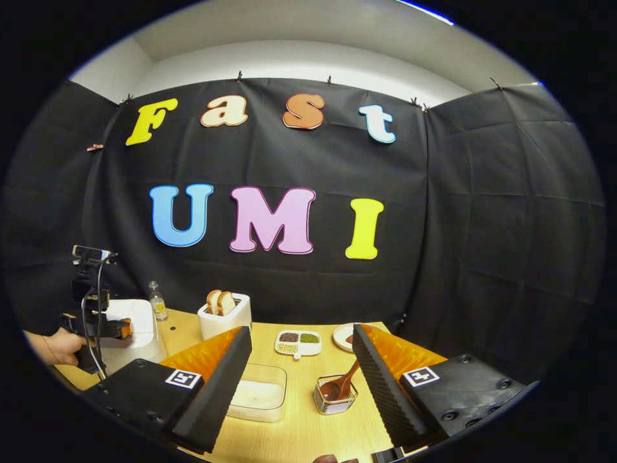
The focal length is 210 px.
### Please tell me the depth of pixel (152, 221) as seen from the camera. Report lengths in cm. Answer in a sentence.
The distance from the camera to pixel (152, 221) is 75.0 cm.

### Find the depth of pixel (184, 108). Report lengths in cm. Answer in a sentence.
Seen from the camera, pixel (184, 108) lies at a depth of 73.1 cm.

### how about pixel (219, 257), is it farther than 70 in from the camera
Nope

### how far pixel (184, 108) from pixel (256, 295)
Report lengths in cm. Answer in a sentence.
Pixel (184, 108) and pixel (256, 295) sit about 112.3 cm from each other.

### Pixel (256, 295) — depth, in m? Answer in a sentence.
In this image, the depth of pixel (256, 295) is roughly 0.845 m.

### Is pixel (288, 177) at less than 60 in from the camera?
Yep

